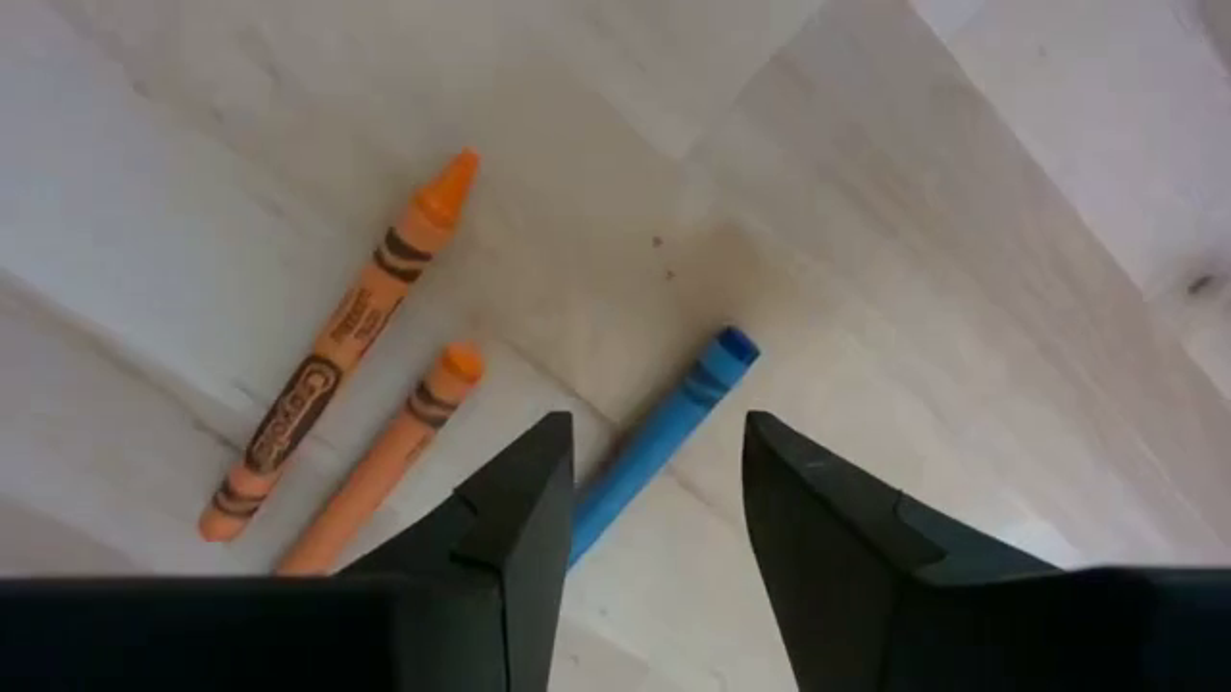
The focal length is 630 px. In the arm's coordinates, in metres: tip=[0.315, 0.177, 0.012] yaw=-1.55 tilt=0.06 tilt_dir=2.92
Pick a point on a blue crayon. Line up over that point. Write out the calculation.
Blue crayon: at (728, 356)
Going straight down, the gripper lands at: (668, 416)
Offset right in the image ≈ 0.011 m
Offset up in the image ≈ 0.012 m
Image right, in the arm's axes = (cos(yaw), sin(yaw)) = (cos(-1.55), sin(-1.55)) = (0.021, -1.000)
Image up, in the arm's axes = (-sin(yaw), cos(yaw)) = (1.000, 0.021)
Move = offset right × image right + offset up × image up = 0.011 × (0.021, -1.000) + 0.012 × (1.000, 0.021) = (0.012, -0.011) m
New position = tip + move = (0.315, 0.177) + (0.012, -0.011) = (0.327, 0.166) m
Length of the move = √(0.012² + (-0.011)²) = 0.016 m
Lined up already (within 0.02 m)? 0.016 < 0.02, so yes
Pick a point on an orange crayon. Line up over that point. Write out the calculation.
Orange crayon: at (420, 231)
Going straight down, the gripper lands at: (668, 416)
Offset right in the image ≈ -0.041 m
Offset up in the image ≈ 0.036 m
Image right, in the arm's axes = (cos(yaw), sin(yaw)) = (cos(-1.55), sin(-1.55)) = (0.021, -1.000)
Image up, in the arm's axes = (-sin(yaw), cos(yaw)) = (1.000, 0.021)
Move = offset right × image right + offset up × image up = -0.041 × (0.021, -1.000) + 0.036 × (1.000, 0.021) = (0.035, 0.042) m
New position = tip + move = (0.315, 0.177) + (0.035, 0.042) = (0.350, 0.219) m
Length of the move = √(0.035² + 0.042²) = 0.055 m
Lined up already (within 0.02 m)? 0.055 ≥ 0.02, so no
